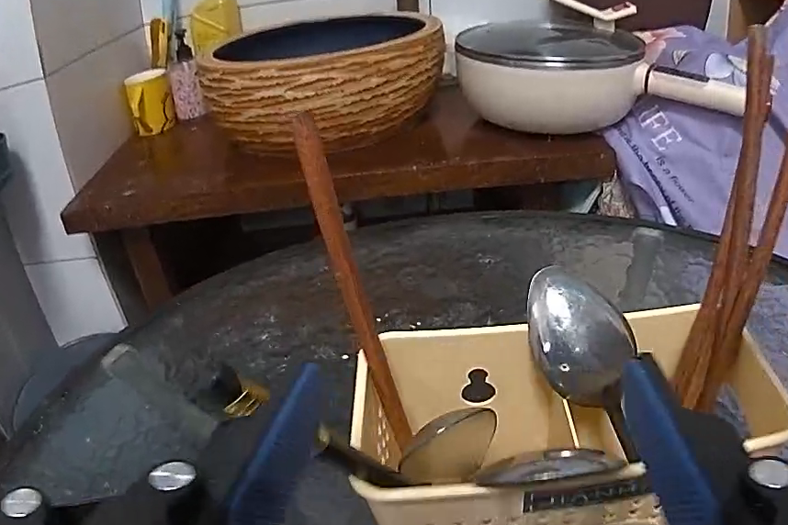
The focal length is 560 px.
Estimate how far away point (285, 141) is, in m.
0.717
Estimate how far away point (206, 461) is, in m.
0.076
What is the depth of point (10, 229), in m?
0.689
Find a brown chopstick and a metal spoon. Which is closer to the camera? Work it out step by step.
Brown chopstick: at (309, 143), depth ≈ 16.3 cm
Metal spoon: at (579, 338), depth ≈ 19.4 cm
Depths: 16.3 < 19.4
Answer: brown chopstick
